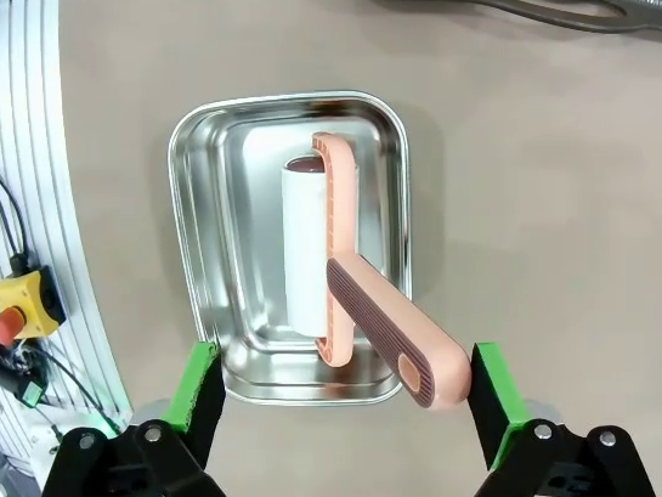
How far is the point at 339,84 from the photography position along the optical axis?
10.07 inches

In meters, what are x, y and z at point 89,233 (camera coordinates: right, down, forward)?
(-0.186, -0.011, 0.305)

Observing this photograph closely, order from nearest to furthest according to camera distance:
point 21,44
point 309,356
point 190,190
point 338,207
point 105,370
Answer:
point 338,207, point 190,190, point 309,356, point 21,44, point 105,370

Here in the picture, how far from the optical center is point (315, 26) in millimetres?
246

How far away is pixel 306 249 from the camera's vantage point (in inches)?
9.47

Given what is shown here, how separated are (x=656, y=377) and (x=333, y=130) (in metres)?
0.34

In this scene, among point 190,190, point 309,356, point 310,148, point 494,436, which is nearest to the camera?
point 494,436

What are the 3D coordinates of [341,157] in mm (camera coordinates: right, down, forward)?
(5, -45, 216)

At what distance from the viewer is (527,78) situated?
24.2 cm

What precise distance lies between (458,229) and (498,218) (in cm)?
2.8

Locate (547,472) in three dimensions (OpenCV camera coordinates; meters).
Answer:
(0.045, 0.048, 0.078)

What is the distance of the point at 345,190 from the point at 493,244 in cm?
11.9

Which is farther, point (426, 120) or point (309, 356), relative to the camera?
point (309, 356)

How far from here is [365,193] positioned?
27.5 cm

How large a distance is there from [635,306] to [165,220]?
35.7cm

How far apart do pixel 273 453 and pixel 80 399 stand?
1.259 ft

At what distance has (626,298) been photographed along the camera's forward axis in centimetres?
28.0

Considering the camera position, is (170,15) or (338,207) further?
(170,15)

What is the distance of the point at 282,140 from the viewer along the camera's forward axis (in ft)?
0.88

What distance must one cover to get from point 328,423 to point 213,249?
17.1 cm

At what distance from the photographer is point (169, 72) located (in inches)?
10.32

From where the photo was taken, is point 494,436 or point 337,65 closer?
point 494,436

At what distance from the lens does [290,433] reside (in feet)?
1.14
